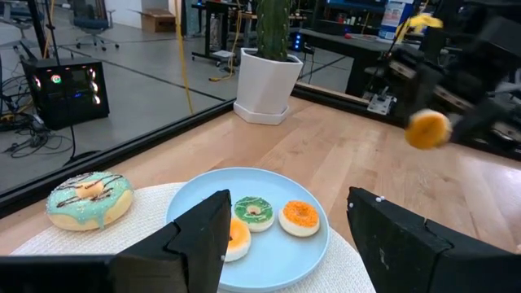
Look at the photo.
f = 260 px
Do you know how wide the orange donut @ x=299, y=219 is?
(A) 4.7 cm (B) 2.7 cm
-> (A) 4.7 cm
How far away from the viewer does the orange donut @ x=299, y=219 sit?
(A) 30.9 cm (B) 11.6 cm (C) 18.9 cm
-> (A) 30.9 cm
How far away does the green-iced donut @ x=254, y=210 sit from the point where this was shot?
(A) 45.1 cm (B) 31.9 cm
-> (B) 31.9 cm
